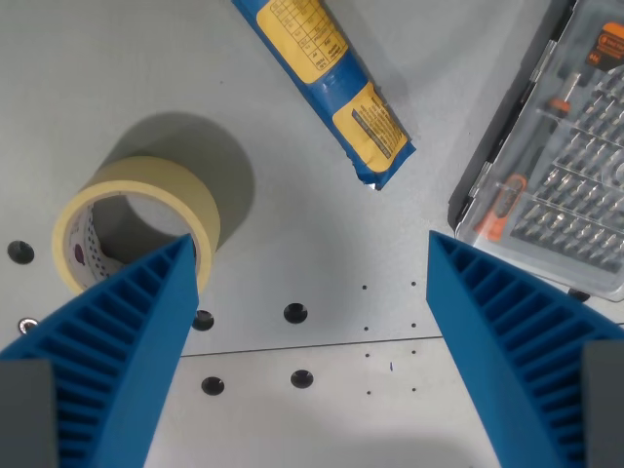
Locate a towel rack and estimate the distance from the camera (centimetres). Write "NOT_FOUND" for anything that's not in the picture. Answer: NOT_FOUND
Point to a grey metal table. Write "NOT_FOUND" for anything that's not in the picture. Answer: column 293, row 244
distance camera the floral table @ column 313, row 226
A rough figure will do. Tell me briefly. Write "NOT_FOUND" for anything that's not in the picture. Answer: NOT_FOUND
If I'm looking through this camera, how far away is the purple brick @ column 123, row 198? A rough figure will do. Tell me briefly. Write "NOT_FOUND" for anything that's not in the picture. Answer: NOT_FOUND
